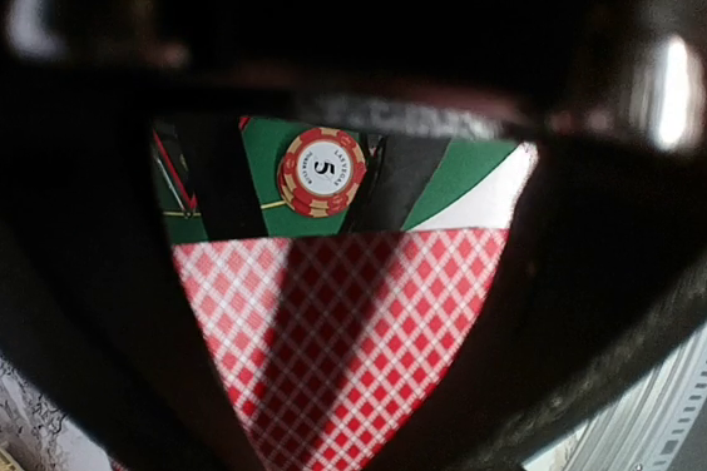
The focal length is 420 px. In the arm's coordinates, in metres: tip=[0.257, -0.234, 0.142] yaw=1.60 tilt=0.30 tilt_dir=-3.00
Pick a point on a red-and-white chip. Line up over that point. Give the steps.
Red-and-white chip: pixel (321, 170)
Going straight down, the gripper lands at: (334, 283)
Error right in the picture ≈ -0.005 m
Error up in the picture ≈ 0.060 m
Picture right, in the arm's axes = (cos(yaw), sin(yaw)) = (cos(1.60), sin(1.60)) = (-0.029, 1.000)
Picture up, in the arm's axes = (-sin(yaw), cos(yaw)) = (-1.000, -0.029)
Move = error right * picture right + error up * picture up = -0.005 * (-0.029, 1.000) + 0.060 * (-1.000, -0.029) = (-0.060, -0.007) m
New position = tip + move = (0.257, -0.234) + (-0.060, -0.007) = (0.197, -0.241) m
Length of the move = sqrt((-0.060)^2 + (-0.007)^2) = 0.060 m
Already lined up (within 0.02 m)? 0.060 >= 0.02, so no
